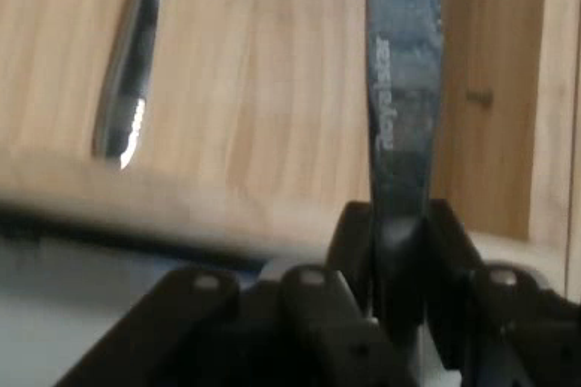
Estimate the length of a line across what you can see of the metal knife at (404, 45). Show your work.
Actual size ≈ 1.4 cm
Edge pixels: (366, 45), (442, 45)
Apparent size = 442 - 366 = 76 px
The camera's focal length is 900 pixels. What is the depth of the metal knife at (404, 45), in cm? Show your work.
Distance from the camera = focal length · actual size / apparent size = 900 · 1.4 / 76 = 16.6 cm
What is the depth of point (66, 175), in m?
0.315
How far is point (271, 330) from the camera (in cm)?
13.6
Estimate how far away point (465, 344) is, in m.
0.142
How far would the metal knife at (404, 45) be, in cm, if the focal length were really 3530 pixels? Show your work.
Distance from the camera = focal length · actual size / apparent size = 3530 · 1.4 / 76 = 65.0 cm
